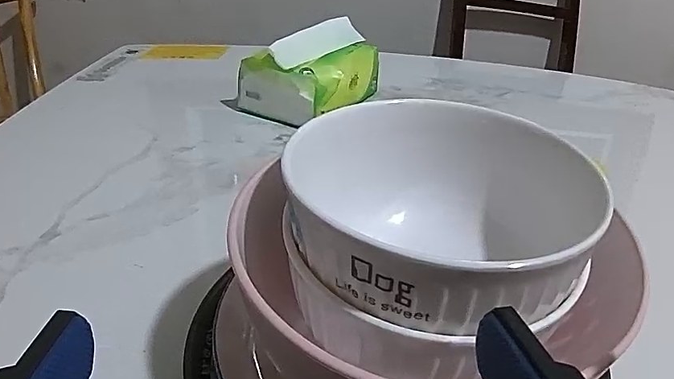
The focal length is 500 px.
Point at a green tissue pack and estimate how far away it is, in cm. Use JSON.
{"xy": [307, 77], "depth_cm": 47.1}
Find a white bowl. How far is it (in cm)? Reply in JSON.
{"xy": [432, 215], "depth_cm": 21.8}
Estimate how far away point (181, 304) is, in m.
0.281
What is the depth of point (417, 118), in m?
0.218
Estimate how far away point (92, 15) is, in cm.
132.8
